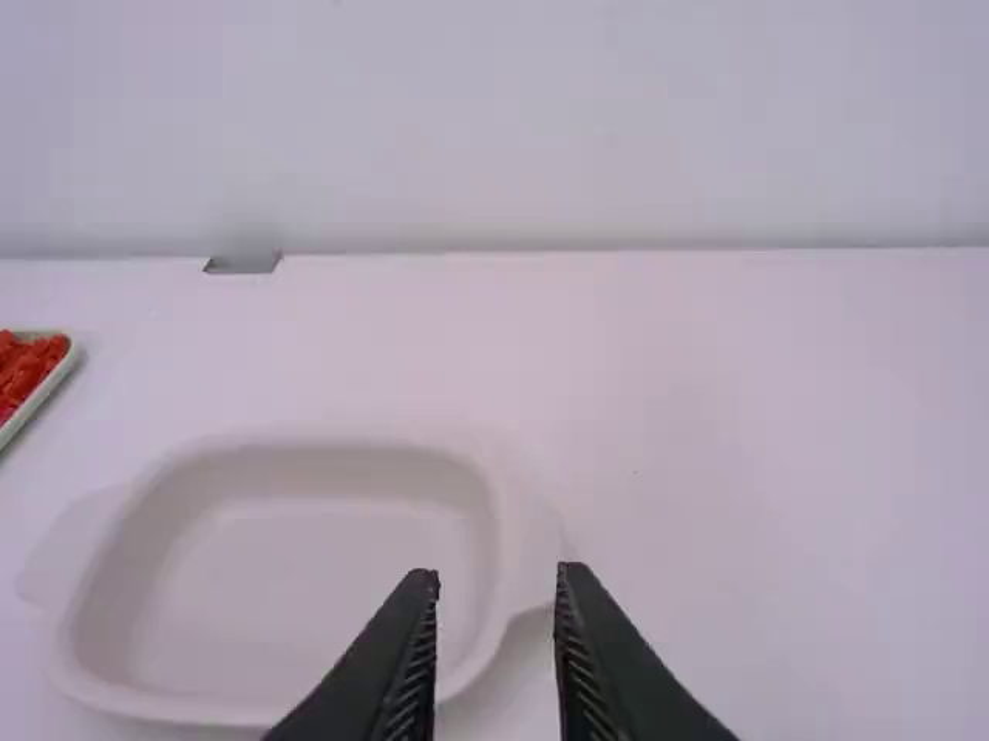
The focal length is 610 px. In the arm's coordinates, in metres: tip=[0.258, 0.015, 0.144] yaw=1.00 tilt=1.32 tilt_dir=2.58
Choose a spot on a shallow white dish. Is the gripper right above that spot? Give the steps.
Shallow white dish: pixel (204, 587)
Going straight down, the gripper lands: below the image
Gap right in the image ≈ -0.150 m
Gap up in the image ≈ 0.110 m
Image right, in the arm's axes = (cos(yaw), sin(yaw)) = (cos(1.00), sin(1.00)) = (0.540, 0.841)
Image up, in the arm's axes = (-sin(yaw), cos(yaw)) = (-0.841, 0.540)
Move = gap right × image right + gap up × image up = -0.150 × (0.540, 0.841) + 0.110 × (-0.841, 0.540) = (-0.174, -0.067) m
New position = tip + move = (0.258, 0.015) + (-0.174, -0.067) = (0.084, -0.052) m
Distance to move = √((-0.174)² + (-0.067)²) = 0.186 m
Lined up (within 0.02 m)? 0.186 ≥ 0.02, so no
